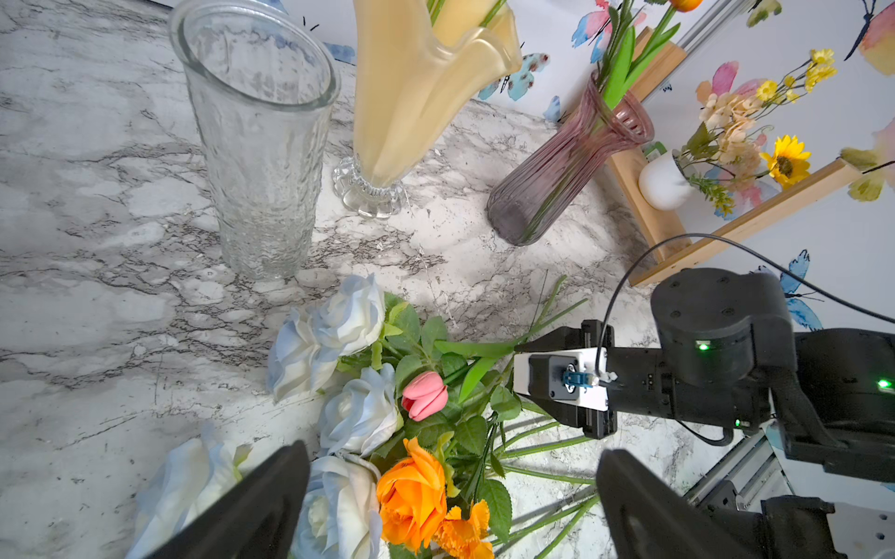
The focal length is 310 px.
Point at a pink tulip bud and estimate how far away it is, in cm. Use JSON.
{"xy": [424, 400], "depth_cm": 26.2}
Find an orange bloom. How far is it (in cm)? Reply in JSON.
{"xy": [411, 495], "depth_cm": 21.8}
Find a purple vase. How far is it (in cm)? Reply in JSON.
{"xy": [529, 199], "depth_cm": 41.3}
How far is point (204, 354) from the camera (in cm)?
26.3
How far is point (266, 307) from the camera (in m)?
0.299
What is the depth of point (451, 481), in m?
0.255
